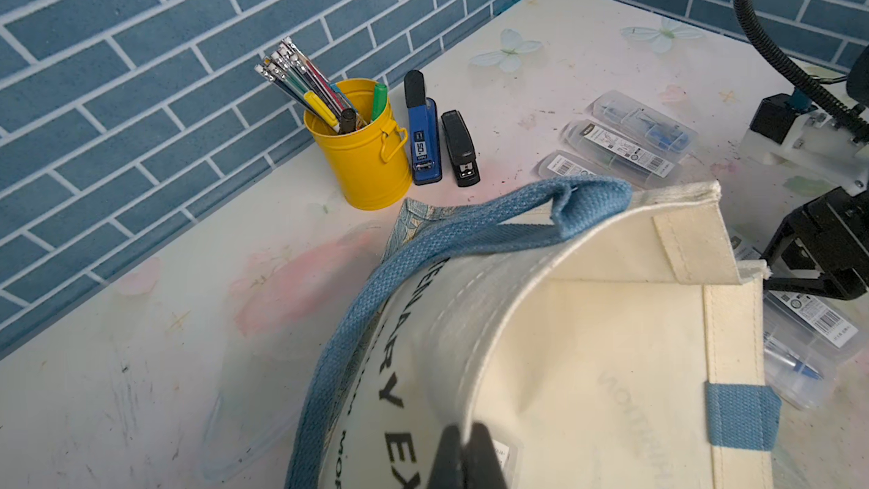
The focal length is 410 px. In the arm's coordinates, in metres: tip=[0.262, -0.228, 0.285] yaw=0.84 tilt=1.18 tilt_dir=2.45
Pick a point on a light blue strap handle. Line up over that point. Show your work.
Light blue strap handle: at (585, 199)
Where the gripper would land: (465, 429)
Offset right in the picture: about 0.039 m
Offset up in the picture: about 0.059 m
Picture right, in the arm's axes = (cos(yaw), sin(yaw)) = (cos(0.84), sin(0.84)) = (0.667, 0.745)
Picture up, in the arm's axes = (-sin(yaw), cos(yaw)) = (-0.745, 0.667)
Move = offset right * picture right + offset up * picture up = 0.039 * (0.667, 0.745) + 0.059 * (-0.745, 0.667) = (-0.018, 0.068) m
New position = tip + move = (0.262, -0.228) + (-0.018, 0.068) = (0.244, -0.160) m
Length of the move = sqrt((-0.018)^2 + 0.068^2) = 0.070 m
Lined up already (within 0.02 m)? 0.070 >= 0.02, so no
